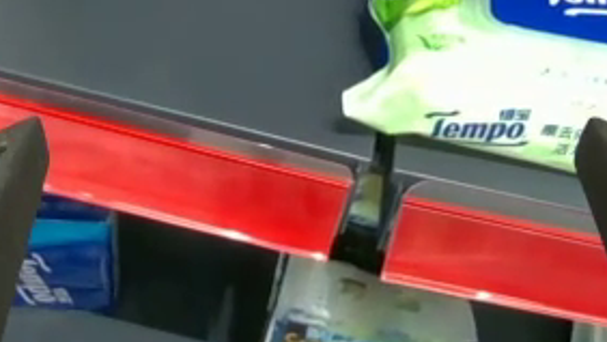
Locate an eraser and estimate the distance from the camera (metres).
I can't find the eraser in this picture.
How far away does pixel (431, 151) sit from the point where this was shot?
0.303 m
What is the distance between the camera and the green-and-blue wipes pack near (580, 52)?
0.280 m
